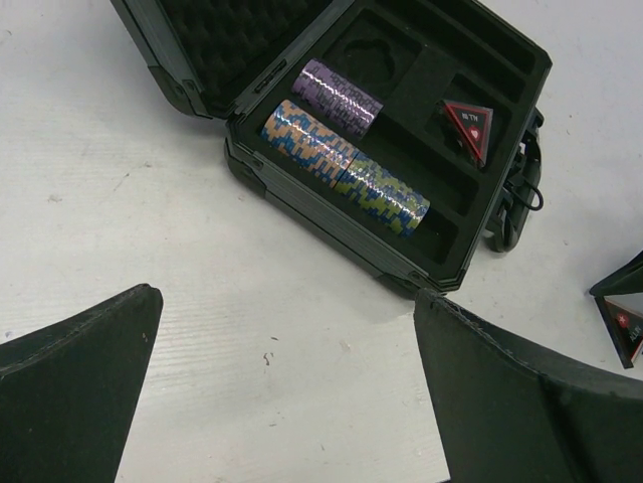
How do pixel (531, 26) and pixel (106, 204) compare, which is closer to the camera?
pixel (106, 204)
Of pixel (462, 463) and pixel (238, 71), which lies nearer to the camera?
pixel (462, 463)
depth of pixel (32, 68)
about 13.1 inches
